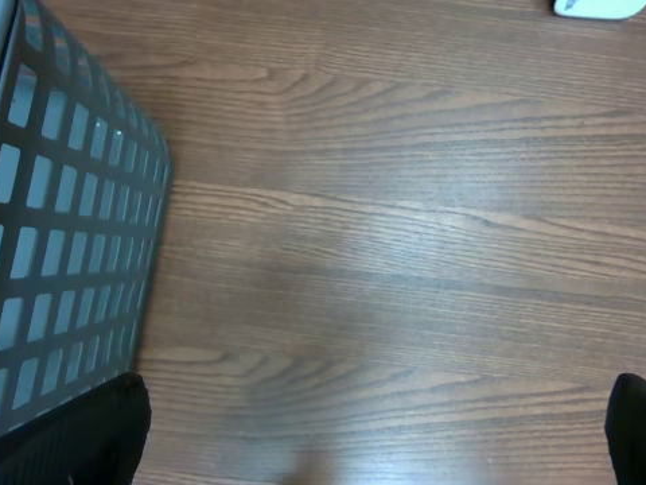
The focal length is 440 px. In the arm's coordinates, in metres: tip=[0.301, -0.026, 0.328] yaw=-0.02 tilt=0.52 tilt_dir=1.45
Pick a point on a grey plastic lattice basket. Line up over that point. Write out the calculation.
Grey plastic lattice basket: at (55, 163)
Going straight down, the gripper lands at: (350, 299)
Offset right in the image ≈ -0.160 m
Offset up in the image ≈ 0.083 m
Image right, in the arm's axes = (cos(yaw), sin(yaw)) = (cos(-0.02), sin(-0.02)) = (1.000, -0.020)
Image up, in the arm's axes = (-sin(yaw), cos(yaw)) = (0.020, 1.000)
Move = offset right * image right + offset up * image up = -0.160 * (1.000, -0.020) + 0.083 * (0.020, 1.000) = (-0.158, 0.086) m
Goal = tip + move = (0.301, -0.026) + (-0.158, 0.086) = (0.143, 0.060) m
Distance to move = sqrt((-0.158)^2 + 0.086^2) = 0.180 m
Lined up to begin with (within 0.02 m)? 0.180 >= 0.02, so no
